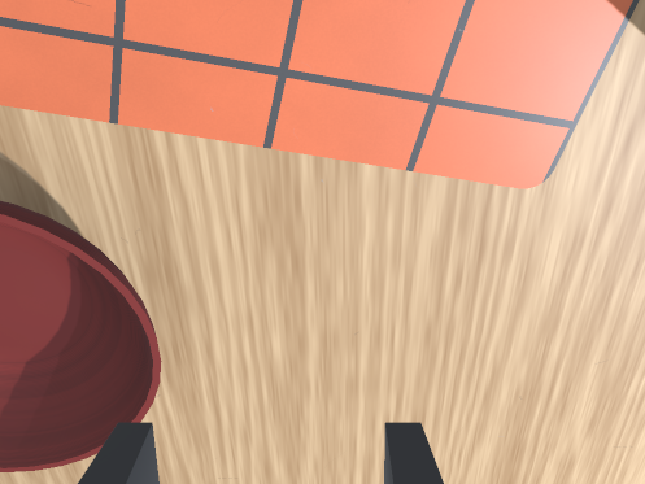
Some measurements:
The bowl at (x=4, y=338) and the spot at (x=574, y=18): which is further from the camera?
the bowl at (x=4, y=338)

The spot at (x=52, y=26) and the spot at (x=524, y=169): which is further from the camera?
the spot at (x=524, y=169)

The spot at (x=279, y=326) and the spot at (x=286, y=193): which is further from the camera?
the spot at (x=279, y=326)

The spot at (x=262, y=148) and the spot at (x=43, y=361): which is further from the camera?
the spot at (x=43, y=361)

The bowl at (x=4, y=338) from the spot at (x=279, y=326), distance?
4.6in

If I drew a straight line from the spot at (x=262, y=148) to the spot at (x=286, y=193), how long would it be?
0.8in

